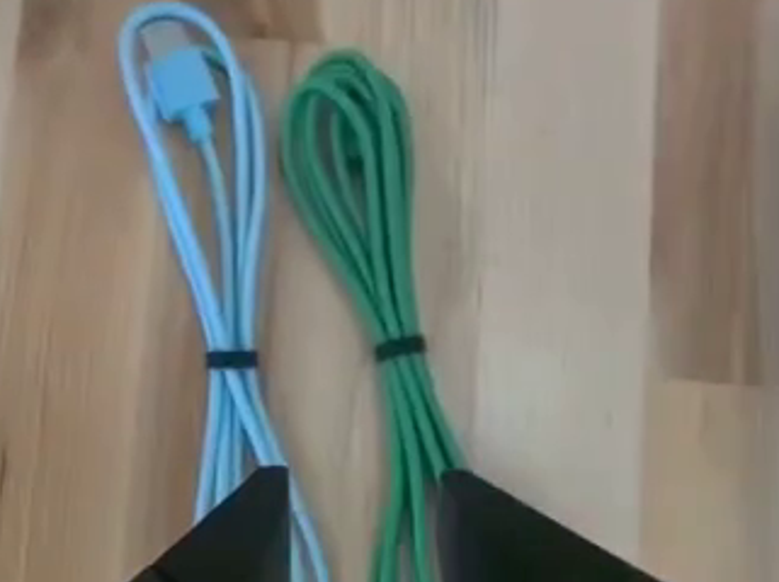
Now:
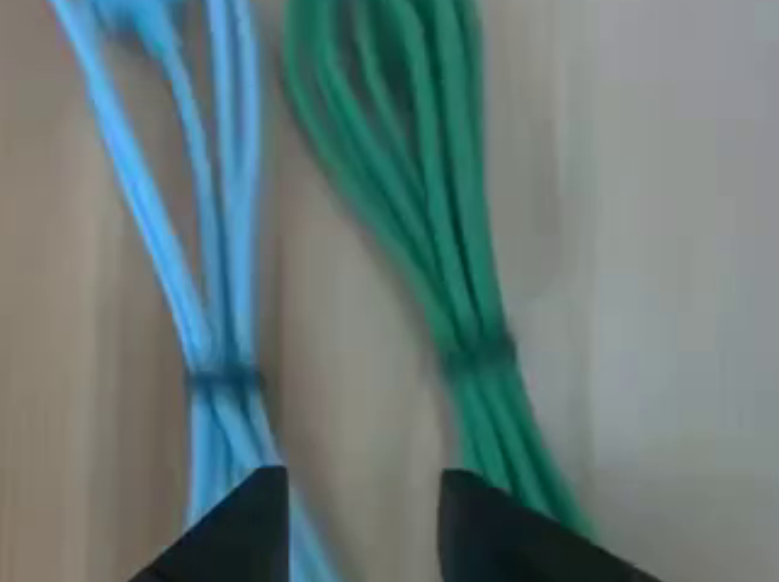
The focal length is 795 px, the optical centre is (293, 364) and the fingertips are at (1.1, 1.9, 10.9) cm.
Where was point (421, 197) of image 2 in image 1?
[368, 252]
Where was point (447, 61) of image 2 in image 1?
[389, 163]
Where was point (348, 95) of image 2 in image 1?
[323, 180]
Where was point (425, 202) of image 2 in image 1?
[371, 256]
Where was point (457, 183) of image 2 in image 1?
[391, 247]
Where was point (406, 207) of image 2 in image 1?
[359, 258]
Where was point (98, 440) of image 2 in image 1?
[142, 390]
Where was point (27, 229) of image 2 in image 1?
[101, 247]
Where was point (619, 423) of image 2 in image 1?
[493, 406]
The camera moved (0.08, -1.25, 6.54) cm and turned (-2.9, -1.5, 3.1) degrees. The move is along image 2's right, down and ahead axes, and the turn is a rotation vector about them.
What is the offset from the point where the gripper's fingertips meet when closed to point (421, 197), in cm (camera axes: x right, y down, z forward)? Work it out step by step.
Match in image 1: (368, 252)
Lens distortion: small
With the camera's turn undone = (368, 252) rotated by (2.9, 1.5, -3.1) degrees = (382, 206)
Shift in x = 382 − 421 = -39 px
Pixels from centre = 382 − 293 = 89 px
Depth = (focal length × move right − pixels from centre × move ahead) ÷ shift = (795 × 0.08 − 89 × 6.54) ÷ (-39) = (63.6 − 582.06) ÷ (-39) = -518.46 ÷ (-39) = 13.3 cm
Right of the camera = (x − centre x) × depth ÷ focal length = (421 − 293) × 13.3 ÷ 795 = 2.1 cm
Down from the camera = (y − centre y) × depth ÷ focal length = (197 − 364) × 13.3 ÷ 795 = -2.8 cm
From the fingertips = (right, down, depth) − fingertips = (2.1, -2.8, 13.3) − (1.1, 1.9, 10.9) = (1.0, -4.7, 2.4) cm
Between the fingers? no
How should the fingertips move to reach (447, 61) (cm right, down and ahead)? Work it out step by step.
Match in image 1: (389, 163)
Lens distortion: small
With the camera's turn undone = (389, 163) rotated by (2.9, 1.5, -3.1) degrees = (399, 113)
Shift in y = 113 − 61 = 52 px
Pixels from centre = 113 − 364 = -251 px
Depth = (focal length × move down − pixels from centre × move ahead) ÷ shift = (795 × (-1.25) − (-251) × 6.54) ÷ 52 = (-993.75 − (-1641.54)) ÷ 52 = 647.79 ÷ 52 = 12.5 cm
Right of the camera = (x − centre x) × depth ÷ focal length = (447 − 293) × 12.5 ÷ 795 = 2.4 cm
Down from the camera = (y − centre y) × depth ÷ focal length = (61 − 364) × 12.5 ÷ 795 = -4.8 cm
From the fingertips = (right, down, depth) − fingertips = (2.4, -4.8, 12.5) − (1.1, 1.9, 10.9) = (1.3, -6.7, 1.6) cm
Between the fingers? no
